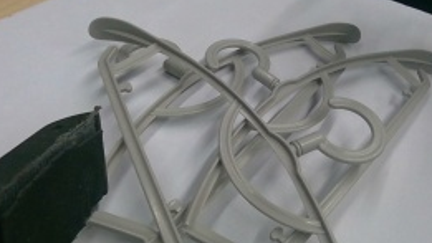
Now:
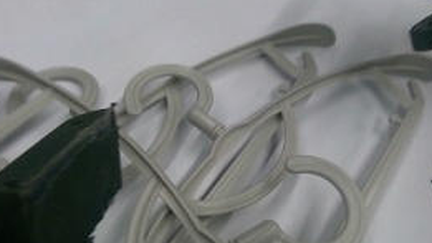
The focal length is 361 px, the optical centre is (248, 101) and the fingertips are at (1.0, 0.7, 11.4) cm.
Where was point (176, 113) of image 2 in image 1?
[241, 74]
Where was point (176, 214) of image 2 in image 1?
[252, 124]
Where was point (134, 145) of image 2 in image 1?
[218, 83]
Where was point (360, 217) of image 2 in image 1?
[384, 135]
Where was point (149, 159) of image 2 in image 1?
[232, 89]
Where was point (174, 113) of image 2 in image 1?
[240, 73]
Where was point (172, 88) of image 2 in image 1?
[238, 58]
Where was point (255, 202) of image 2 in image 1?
[306, 128]
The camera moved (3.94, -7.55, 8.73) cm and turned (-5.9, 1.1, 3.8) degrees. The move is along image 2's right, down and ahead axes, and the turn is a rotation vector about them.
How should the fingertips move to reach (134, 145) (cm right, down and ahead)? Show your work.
Same point in image 1: (218, 83)
Lens distortion: small
With the camera's turn undone = (218, 83) rotated by (5.9, -1.1, -3.8) degrees = (208, 48)
Shift in y = 48 - 145 = -97 px
Pixels from centre = 48 - 101 = -53 px
Depth = (focal length × move down - pixels from centre × move ahead) / shift = (361 × (-7.55) - (-53) × 8.73) / (-97) = (-2725.55 - (-462.69)) / (-97) = -2262.86 / (-97) = 23.3 cm
Right of the camera = (x - centre x) × depth / focal length = (134 - 248) × 23.3 / 361 = -7.4 cm
Down from the camera = (y - centre y) × depth / focal length = (145 - 101) × 23.3 / 361 = 2.8 cm
Offset = (right, down, depth) - fingertips = (-7.4, 2.8, 23.3) - (1.0, 0.7, 11.4) = (-8.4, 2.1, 11.9) cm
Is that point where the fingertips would close? no
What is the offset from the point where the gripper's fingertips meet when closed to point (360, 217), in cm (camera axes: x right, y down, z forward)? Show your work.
Same point in image 1: (384, 135)
Lens distortion: small
With the camera's turn undone = (384, 135) rotated by (5.9, -1.1, -3.8) degrees = (376, 89)
Shift in y = 89 - 217 = -128 px
Pixels from centre = 89 - 101 = -12 px
Depth = (focal length × move down - pixels from centre × move ahead) / shift = (361 × (-7.55) - (-12) × 8.73) / (-128) = (-2725.55 - (-104.76)) / (-128) = -2620.79 / (-128) = 20.5 cm
Right of the camera = (x - centre x) × depth / focal length = (360 - 248) × 20.5 / 361 = 6.4 cm
Down from the camera = (y - centre y) × depth / focal length = (217 - 101) × 20.5 / 361 = 6.6 cm
Offset = (right, down, depth) - fingertips = (6.4, 6.6, 20.5) - (1.0, 0.7, 11.4) = (5.4, 5.9, 9.1) cm
Is that point where the fingertips would close? no
